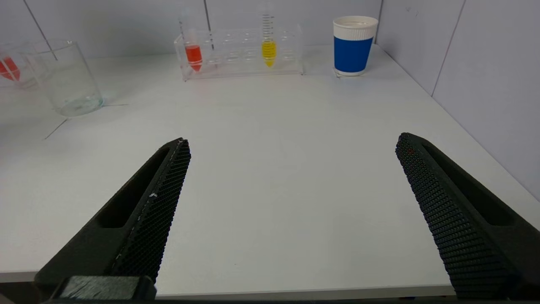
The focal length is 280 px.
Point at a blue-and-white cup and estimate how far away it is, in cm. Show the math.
Location: (355, 28)
Edge pixels: (334, 46), (370, 46)
Size in the image = 370 − 334 = 36 px
Real size ≈ 6.3 cm
Distance from the camera = focal length × real size / size in the image = 280 × 6.3 / 36 = 49.0 cm
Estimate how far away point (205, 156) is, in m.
0.351
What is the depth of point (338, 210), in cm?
27.3
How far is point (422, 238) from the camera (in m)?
0.244
